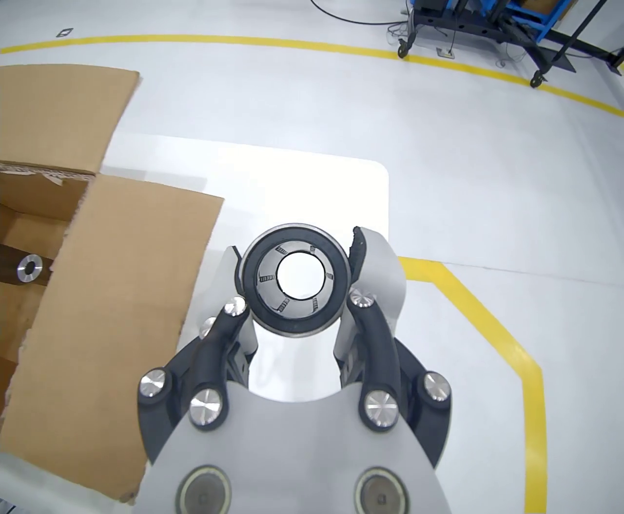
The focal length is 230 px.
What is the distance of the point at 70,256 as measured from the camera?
17.9 cm

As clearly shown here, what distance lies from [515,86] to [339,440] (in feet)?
7.523

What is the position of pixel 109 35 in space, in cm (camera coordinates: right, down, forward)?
(-139.3, -150.6, 148.6)

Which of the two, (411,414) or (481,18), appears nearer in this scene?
(411,414)

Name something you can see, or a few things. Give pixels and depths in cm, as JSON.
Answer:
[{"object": "black-rimmed bearing", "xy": [296, 325], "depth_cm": 10.3}]

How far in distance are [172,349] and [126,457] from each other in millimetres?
74

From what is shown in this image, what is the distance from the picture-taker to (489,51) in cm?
155.9

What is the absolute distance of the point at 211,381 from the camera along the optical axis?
0.064 m

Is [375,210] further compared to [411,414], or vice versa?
[375,210]

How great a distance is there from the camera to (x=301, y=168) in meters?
0.401

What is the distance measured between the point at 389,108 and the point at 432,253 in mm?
897

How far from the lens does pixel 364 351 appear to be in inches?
2.82

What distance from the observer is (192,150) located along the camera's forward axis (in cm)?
41.0

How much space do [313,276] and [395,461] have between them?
29.2 cm

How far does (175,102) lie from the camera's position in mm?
1266

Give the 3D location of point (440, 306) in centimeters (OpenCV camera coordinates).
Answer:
(53.7, 24.2, 89.1)

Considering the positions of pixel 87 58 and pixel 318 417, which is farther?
pixel 87 58

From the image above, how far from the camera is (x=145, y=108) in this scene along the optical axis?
1.247 meters
